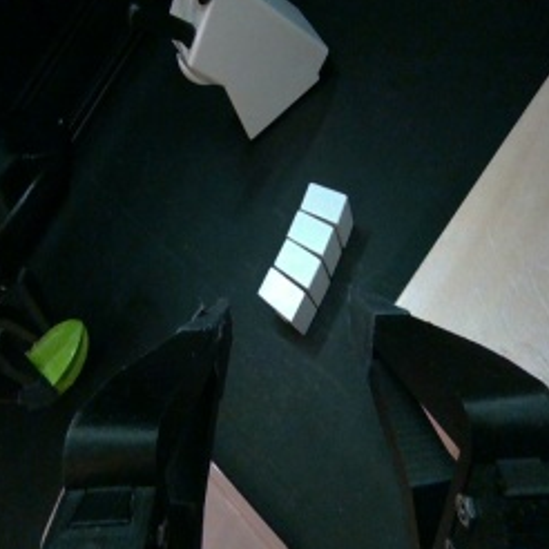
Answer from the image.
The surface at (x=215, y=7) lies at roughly 0.295 m from the camera.
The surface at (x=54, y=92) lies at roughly 0.597 m from the camera.
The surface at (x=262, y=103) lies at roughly 0.369 m from the camera.
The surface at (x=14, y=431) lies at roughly 0.414 m from the camera.
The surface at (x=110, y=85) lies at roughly 0.572 m from the camera.
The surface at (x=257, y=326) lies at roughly 0.328 m from the camera.
